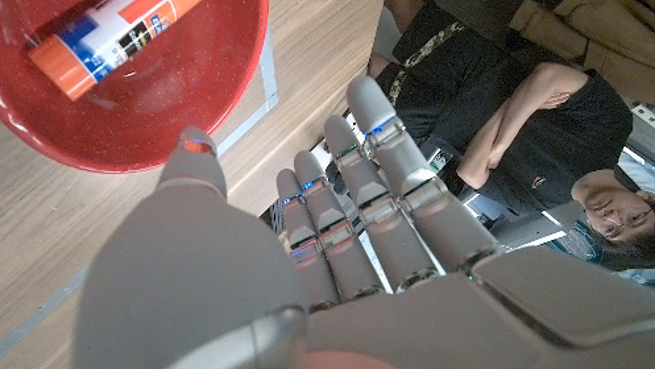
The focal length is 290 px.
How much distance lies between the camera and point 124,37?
165 mm

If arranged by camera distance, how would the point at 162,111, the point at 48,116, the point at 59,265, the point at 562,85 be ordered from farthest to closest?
the point at 562,85 → the point at 59,265 → the point at 162,111 → the point at 48,116

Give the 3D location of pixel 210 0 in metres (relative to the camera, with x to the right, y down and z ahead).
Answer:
(-0.085, -0.119, 0.214)

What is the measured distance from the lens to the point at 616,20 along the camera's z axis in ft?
3.836

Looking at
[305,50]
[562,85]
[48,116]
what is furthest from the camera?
[562,85]

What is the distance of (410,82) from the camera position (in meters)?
1.367

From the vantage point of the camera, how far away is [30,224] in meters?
0.207

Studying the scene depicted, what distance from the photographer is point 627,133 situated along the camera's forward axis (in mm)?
1158

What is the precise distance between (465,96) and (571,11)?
407 mm

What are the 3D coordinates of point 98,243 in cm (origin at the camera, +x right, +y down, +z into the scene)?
(-24.1, 5.6, 27.5)

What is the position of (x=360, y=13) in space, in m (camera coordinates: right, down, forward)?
(0.040, -0.206, 0.425)

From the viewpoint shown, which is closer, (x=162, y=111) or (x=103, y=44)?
(x=103, y=44)

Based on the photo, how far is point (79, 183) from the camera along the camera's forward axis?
22.3 cm

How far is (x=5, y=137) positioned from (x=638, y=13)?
1623 millimetres

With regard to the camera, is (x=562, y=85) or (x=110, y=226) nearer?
(x=110, y=226)

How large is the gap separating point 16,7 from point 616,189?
1.569 metres

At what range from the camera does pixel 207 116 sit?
0.232m

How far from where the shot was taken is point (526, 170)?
4.271ft

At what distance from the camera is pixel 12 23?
14.0 cm

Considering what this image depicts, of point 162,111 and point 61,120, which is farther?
point 162,111

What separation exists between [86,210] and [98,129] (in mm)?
108

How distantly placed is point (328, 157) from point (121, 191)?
386mm

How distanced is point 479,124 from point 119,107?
1.360 m
